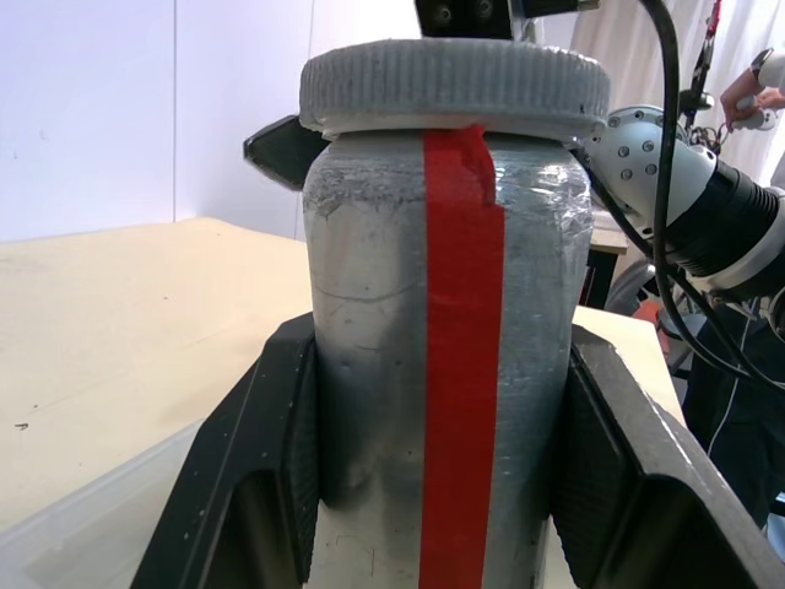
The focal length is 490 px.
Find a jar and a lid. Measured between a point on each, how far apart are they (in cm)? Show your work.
Jar: at (369, 342), depth ≈ 6.7 cm
Lid: at (454, 84), depth ≈ 6.1 cm
Offset in the image plane ≈ 3.5 cm
Depth offset = 6.7 - 6.1 = 0.6 cm
Total distance = √(offset in the image plane² + depth offset²) = √(3.5² + 0.6²) = 3.6 cm
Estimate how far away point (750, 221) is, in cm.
23.7
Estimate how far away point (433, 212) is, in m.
0.061
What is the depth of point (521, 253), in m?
0.062
